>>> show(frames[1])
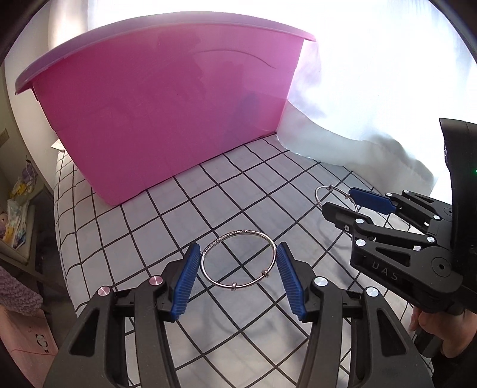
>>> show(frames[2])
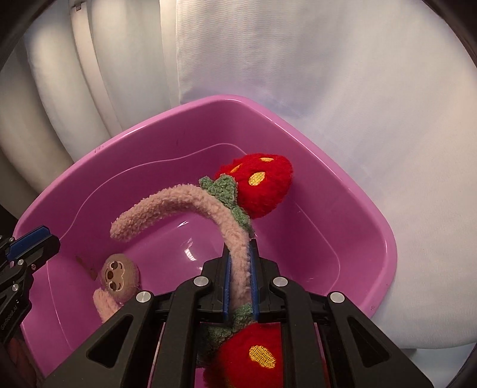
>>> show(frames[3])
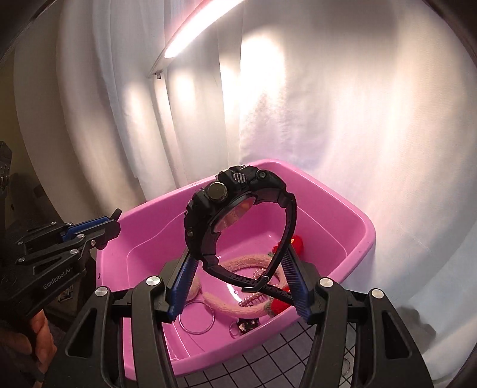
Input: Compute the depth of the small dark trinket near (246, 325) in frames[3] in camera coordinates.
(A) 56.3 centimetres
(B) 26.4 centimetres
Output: (B)
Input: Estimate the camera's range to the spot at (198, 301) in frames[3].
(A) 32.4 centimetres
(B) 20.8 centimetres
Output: (A)
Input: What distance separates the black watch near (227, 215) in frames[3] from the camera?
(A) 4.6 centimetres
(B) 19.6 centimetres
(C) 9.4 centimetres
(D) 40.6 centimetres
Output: (C)
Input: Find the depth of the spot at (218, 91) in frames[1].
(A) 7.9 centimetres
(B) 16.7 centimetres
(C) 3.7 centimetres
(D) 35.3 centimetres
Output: (B)
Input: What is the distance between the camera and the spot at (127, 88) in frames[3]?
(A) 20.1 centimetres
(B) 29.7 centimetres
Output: (B)
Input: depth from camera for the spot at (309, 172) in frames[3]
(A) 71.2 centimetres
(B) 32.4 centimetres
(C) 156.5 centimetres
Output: (B)
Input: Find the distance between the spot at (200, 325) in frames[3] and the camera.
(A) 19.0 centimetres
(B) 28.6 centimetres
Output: (B)
